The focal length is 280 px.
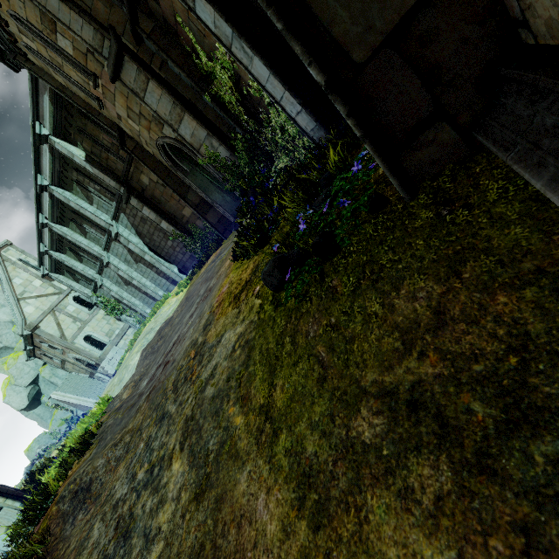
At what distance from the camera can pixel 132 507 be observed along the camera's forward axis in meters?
2.85

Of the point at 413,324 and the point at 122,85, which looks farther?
the point at 122,85

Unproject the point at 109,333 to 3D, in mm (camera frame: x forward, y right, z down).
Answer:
(25094, -15252, 4823)

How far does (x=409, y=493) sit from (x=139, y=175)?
1651cm

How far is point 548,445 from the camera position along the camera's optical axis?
865 mm

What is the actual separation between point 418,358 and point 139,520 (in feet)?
9.80

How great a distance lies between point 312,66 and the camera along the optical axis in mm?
1482

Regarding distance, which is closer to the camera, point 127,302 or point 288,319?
point 288,319

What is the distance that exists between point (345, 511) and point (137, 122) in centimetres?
1160

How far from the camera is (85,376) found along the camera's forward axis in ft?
91.8

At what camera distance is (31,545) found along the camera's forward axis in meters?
3.88

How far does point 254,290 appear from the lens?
137 inches

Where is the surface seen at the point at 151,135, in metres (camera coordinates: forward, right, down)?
(9.68, -4.43, -4.98)

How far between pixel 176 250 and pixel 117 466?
14.5 m

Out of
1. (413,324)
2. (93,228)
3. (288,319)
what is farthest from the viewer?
(93,228)

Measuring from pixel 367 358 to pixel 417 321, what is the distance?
335 millimetres

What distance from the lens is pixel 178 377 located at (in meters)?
4.16

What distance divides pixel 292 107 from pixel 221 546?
5.91 metres

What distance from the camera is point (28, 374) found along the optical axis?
32125 mm

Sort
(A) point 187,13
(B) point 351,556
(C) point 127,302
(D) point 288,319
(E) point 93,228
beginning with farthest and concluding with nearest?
(C) point 127,302
(E) point 93,228
(A) point 187,13
(D) point 288,319
(B) point 351,556

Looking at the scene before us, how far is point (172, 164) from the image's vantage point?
10555 mm

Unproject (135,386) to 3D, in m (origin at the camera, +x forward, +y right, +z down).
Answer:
(7.47, -3.84, 2.86)

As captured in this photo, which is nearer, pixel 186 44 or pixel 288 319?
pixel 288 319
